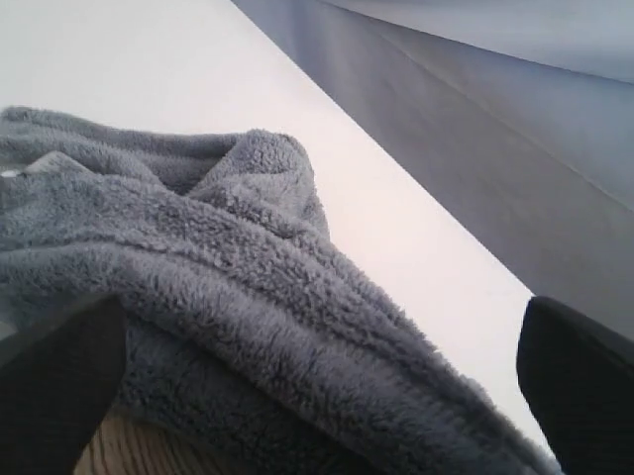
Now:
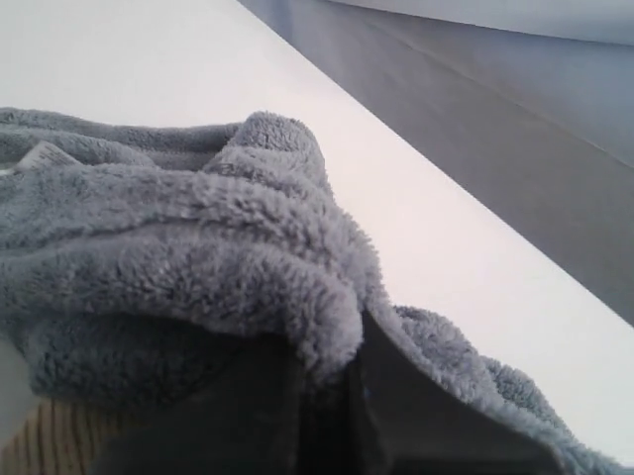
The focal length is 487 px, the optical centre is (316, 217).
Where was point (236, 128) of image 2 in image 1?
[234, 140]
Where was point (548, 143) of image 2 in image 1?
[532, 165]
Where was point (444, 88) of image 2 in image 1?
[438, 103]
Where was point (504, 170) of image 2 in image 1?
[489, 187]
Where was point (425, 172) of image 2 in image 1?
[408, 194]
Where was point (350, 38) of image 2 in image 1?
[351, 44]
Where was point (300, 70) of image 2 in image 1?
[299, 86]
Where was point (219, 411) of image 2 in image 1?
on the gripper
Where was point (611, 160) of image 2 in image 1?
[590, 187]
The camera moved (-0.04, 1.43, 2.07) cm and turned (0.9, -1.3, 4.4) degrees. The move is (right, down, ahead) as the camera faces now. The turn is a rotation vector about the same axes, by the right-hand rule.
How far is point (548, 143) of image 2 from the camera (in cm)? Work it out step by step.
Same point in image 1: (532, 165)
Lens distortion: small
With the camera's turn undone = (532, 165) rotated by (-0.9, 1.3, -4.4) degrees = (541, 155)
Disparity in y = 155 - 143 = 12 px
Pixels from centre = 155 - 217 = -62 px
Depth = (focal length * move down - pixels from centre * move ahead) / disparity = (487 * 1.43 - (-62) * 2.07) / 12 = (696.41 - (-128.34)) / 12 = 824.75 / 12 = 68.7 cm
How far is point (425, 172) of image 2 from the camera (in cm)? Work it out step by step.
Same point in image 1: (408, 194)
Lens distortion: small
With the camera's turn undone = (408, 194) rotated by (-0.9, 1.3, -4.4) degrees = (418, 194)
Disparity in y = 194 - 172 = 22 px
Pixels from centre = 194 - 217 = -23 px
Depth = (focal length * move down - pixels from centre * move ahead) / disparity = (487 * 1.43 - (-23) * 2.07) / 22 = (696.41 - (-47.61)) / 22 = 744.02 / 22 = 33.8 cm
